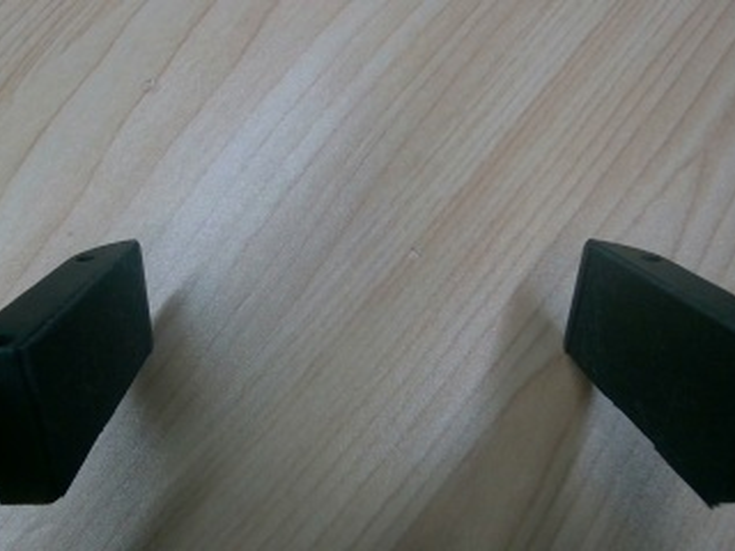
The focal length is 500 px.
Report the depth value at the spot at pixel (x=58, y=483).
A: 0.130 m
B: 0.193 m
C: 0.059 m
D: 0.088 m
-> C
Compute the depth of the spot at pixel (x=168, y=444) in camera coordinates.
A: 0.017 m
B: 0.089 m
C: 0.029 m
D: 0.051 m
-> B
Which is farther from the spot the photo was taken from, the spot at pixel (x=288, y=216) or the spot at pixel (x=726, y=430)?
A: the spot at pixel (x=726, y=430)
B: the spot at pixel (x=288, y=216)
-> B
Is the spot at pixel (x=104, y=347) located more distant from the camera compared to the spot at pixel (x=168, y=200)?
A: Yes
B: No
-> B
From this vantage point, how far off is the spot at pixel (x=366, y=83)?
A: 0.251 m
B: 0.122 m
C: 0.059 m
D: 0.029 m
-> B
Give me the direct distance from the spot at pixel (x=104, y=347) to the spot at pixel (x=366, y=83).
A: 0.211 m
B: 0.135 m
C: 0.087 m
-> C
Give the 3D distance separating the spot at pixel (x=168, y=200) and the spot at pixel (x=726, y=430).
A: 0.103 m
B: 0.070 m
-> A
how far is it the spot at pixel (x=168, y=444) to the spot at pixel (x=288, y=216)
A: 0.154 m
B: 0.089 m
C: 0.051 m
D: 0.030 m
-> C
